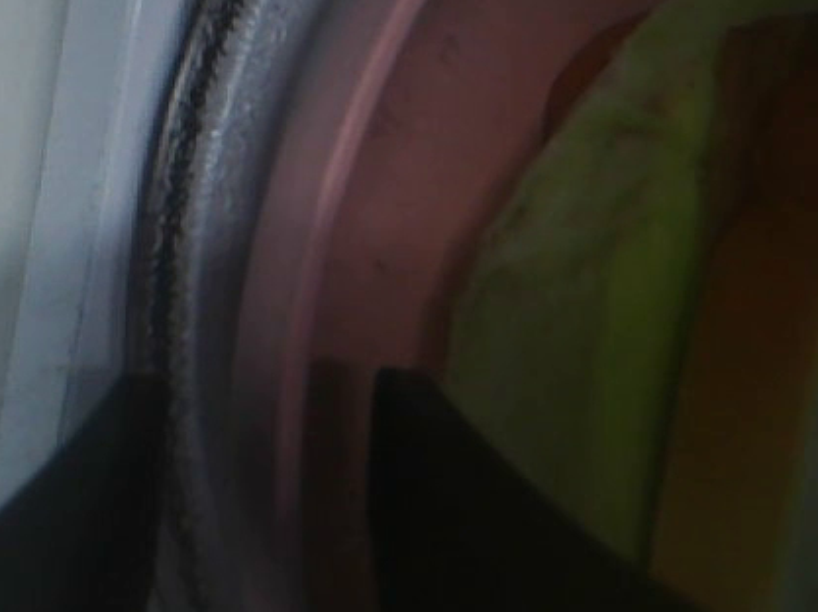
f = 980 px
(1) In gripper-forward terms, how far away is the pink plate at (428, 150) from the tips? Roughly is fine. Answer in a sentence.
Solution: Looking down the gripper's axis, the fingertips are behind the pink plate at (428, 150) by 4 centimeters.
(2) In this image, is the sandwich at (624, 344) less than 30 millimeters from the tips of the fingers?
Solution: No.
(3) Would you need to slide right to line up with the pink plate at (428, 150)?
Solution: Yes.
